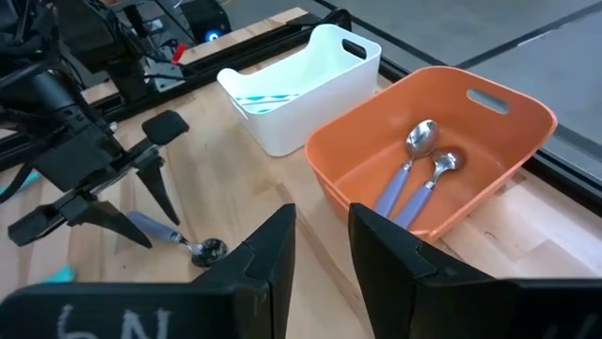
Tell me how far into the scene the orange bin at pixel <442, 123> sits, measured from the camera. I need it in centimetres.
Around 37.0 cm.
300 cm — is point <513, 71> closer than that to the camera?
Yes
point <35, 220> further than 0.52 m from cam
No
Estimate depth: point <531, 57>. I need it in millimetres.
It's about 1779 mm away.
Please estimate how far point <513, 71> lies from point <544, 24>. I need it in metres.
Close to 0.615 m.
